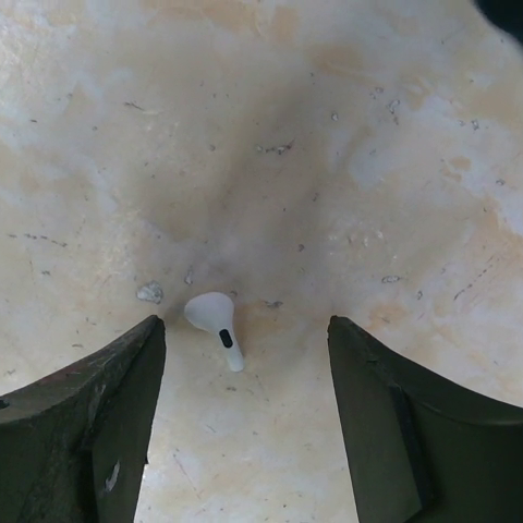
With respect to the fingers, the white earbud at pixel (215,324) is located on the left.
